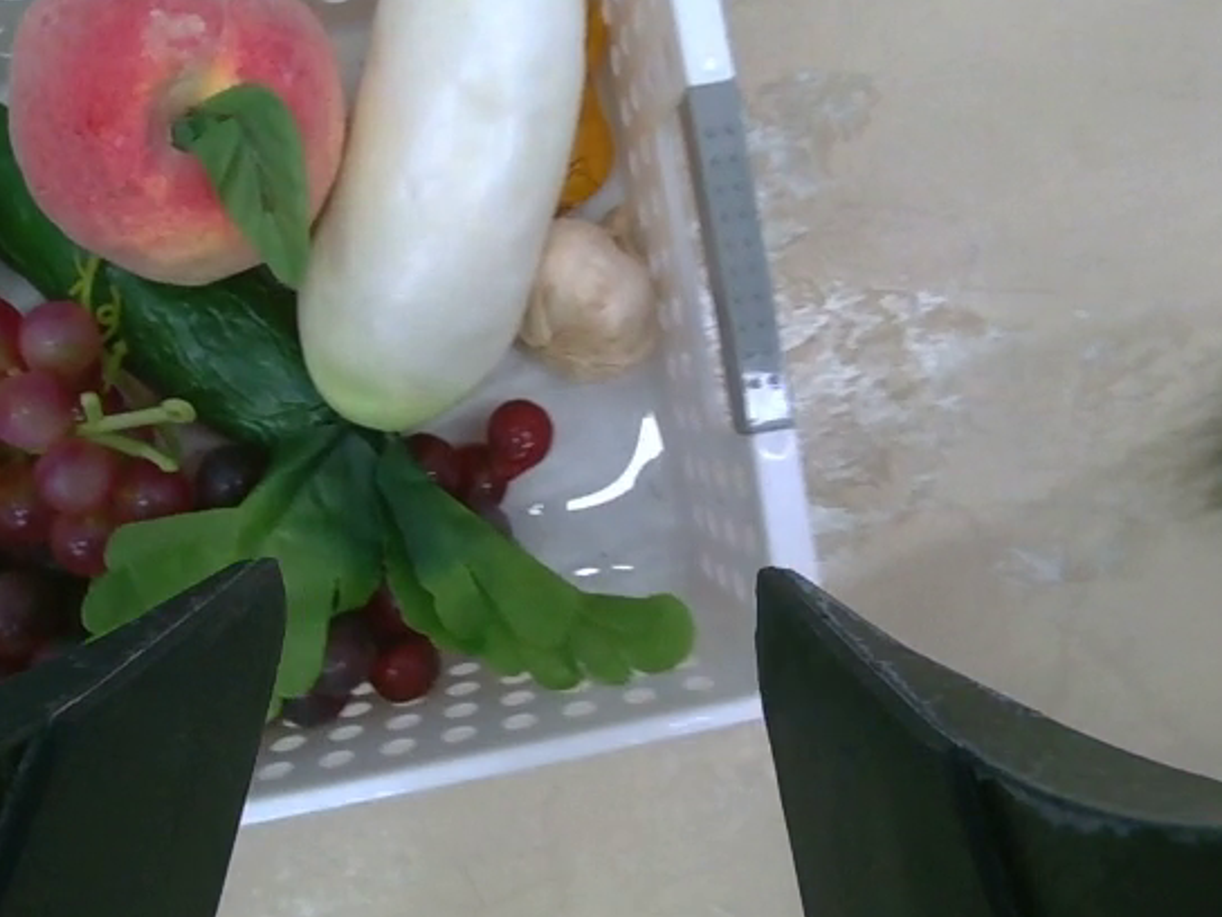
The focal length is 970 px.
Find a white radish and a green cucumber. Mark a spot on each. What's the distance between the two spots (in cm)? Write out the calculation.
White radish: at (430, 239), depth ≈ 22.0 cm
Green cucumber: at (212, 340), depth ≈ 25.0 cm
Offset across the image ≈ 6.4 cm
Depth offset = 25.0 - 22.0 = 3.0 cm
Straight-line distance = √(offset across the image² + depth offset²) = √(6.4² + 3.0²) = 7.1 cm
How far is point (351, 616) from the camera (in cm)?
24.2
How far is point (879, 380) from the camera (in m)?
0.31
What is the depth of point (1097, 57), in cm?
30.8
